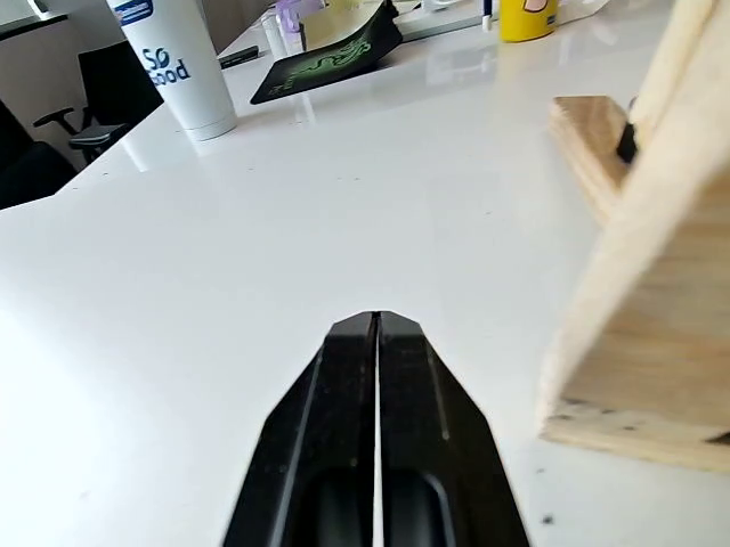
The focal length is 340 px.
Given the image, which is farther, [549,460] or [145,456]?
[145,456]

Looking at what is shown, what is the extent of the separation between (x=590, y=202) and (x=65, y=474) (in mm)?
282

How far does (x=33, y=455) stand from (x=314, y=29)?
81.4cm

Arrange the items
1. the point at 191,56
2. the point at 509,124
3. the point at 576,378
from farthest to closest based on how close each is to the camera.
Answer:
1. the point at 191,56
2. the point at 509,124
3. the point at 576,378

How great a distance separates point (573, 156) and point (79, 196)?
0.485 metres

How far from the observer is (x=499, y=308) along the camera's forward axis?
15.4 centimetres

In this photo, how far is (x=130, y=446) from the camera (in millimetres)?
147

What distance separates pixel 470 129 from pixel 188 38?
1.061 ft

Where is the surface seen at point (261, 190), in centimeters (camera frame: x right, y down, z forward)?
(-9.5, -9.2, 29.5)

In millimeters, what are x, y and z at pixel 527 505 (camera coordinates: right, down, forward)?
(46, 61, 102)

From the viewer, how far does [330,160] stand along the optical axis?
12.12 inches

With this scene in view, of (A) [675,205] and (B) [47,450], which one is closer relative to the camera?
(A) [675,205]

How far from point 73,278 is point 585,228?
0.345 metres

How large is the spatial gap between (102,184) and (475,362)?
1.537ft

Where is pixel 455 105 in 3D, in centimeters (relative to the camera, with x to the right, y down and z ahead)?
(7.9, -18.6, 33.2)

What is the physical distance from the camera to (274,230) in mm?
244

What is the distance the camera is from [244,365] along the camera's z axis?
164mm

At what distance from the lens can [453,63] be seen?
42.7 cm

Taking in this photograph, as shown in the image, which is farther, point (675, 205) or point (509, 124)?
point (509, 124)

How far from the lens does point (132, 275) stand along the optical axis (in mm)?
244

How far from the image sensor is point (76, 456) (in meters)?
0.149

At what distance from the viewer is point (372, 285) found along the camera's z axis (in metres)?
0.183

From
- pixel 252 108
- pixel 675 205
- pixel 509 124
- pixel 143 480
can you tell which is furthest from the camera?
pixel 252 108
